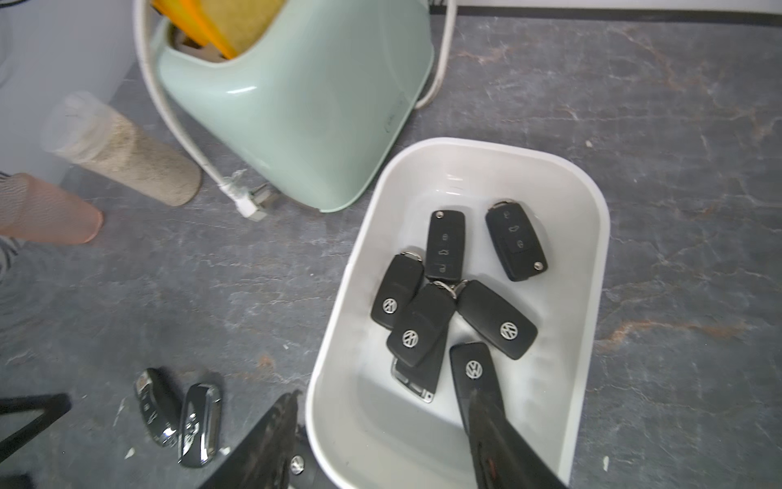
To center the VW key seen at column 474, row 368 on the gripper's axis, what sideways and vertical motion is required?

0.072m to the right and 0.092m down

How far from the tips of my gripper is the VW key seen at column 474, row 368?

0.149m

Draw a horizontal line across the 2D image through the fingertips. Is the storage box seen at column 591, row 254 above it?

yes

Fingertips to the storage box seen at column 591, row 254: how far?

0.169m

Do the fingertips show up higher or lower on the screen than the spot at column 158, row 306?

lower

